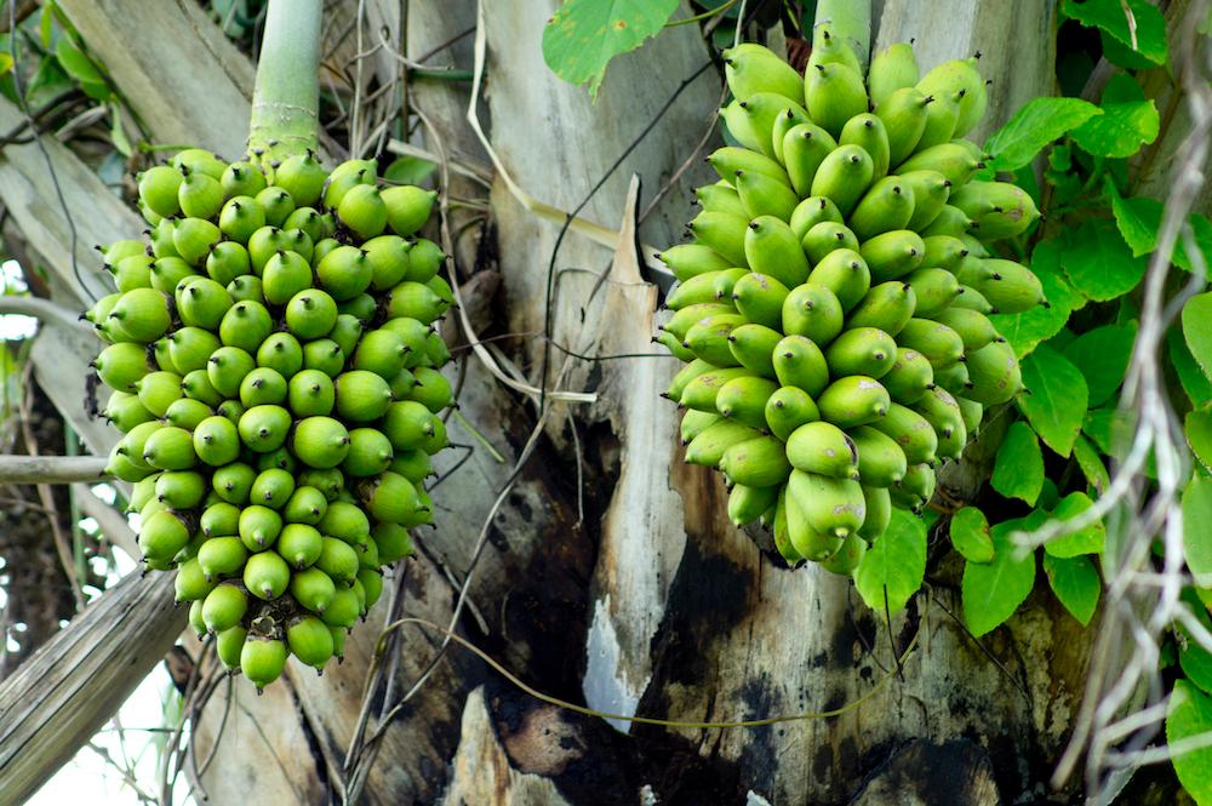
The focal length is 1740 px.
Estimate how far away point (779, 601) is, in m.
1.317
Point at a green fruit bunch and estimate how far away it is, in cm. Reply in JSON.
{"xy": [275, 393], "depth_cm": 117.1}
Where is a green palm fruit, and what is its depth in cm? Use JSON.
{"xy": [760, 73], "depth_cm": 116.7}
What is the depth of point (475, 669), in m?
1.429
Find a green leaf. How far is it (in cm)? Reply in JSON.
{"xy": [1035, 130], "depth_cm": 124.0}
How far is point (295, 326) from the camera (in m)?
1.191
